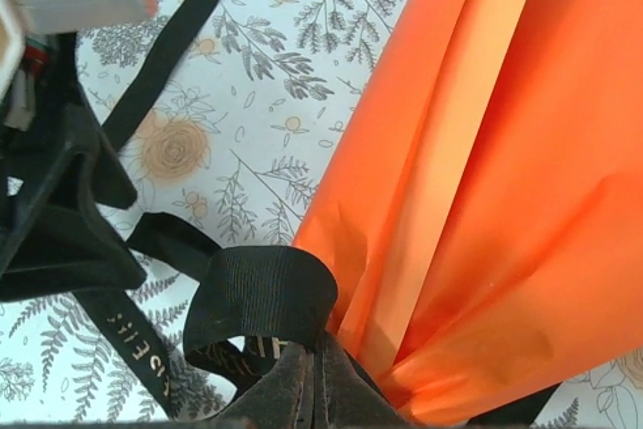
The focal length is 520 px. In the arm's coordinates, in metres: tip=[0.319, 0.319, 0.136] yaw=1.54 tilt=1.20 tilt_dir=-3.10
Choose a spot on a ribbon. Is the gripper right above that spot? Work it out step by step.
Ribbon: pixel (262, 292)
Going straight down, the gripper lands at: (361, 388)
Error right in the image ≈ -0.017 m
Error up in the image ≈ 0.015 m
Image right, in the arm's axes = (cos(yaw), sin(yaw)) = (cos(1.54), sin(1.54)) = (0.031, 1.000)
Image up, in the arm's axes = (-sin(yaw), cos(yaw)) = (-1.000, 0.031)
Move = error right * image right + error up * image up = -0.017 * (0.031, 1.000) + 0.015 * (-1.000, 0.031) = (-0.016, -0.017) m
Target = tip + move = (0.319, 0.319) + (-0.016, -0.017) = (0.303, 0.302) m
Length of the move = sqrt((-0.016)^2 + (-0.017)^2) = 0.023 m
Lined up (within 0.02 m)? 0.023 >= 0.02, so no
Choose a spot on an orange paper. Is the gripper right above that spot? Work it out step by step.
Orange paper: pixel (556, 200)
Going straight down, the gripper lands at: (361, 388)
Error right in the image ≈ 0.092 m
Error up in the image ≈ 0.074 m
Image right, in the arm's axes = (cos(yaw), sin(yaw)) = (cos(1.54), sin(1.54)) = (0.031, 1.000)
Image up, in the arm's axes = (-sin(yaw), cos(yaw)) = (-1.000, 0.031)
Move = error right * image right + error up * image up = 0.092 * (0.031, 1.000) + 0.074 * (-1.000, 0.031) = (-0.071, 0.094) m
Target = tip + move = (0.319, 0.319) + (-0.071, 0.094) = (0.248, 0.413) m
Length of the move = sqrt((-0.071)^2 + 0.094^2) = 0.118 m
Lined up (within 0.02 m)? 0.118 >= 0.02, so no
